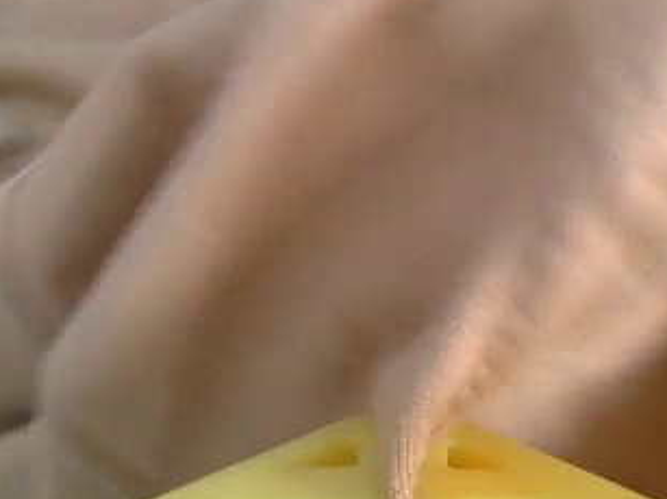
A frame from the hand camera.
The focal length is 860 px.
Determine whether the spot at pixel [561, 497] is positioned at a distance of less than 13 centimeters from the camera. yes
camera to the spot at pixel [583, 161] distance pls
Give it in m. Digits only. 0.073
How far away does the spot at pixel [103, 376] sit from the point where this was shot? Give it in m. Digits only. 0.103
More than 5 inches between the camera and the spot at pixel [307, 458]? no
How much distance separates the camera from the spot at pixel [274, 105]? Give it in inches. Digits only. 3.6
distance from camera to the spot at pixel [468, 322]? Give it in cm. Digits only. 7.9
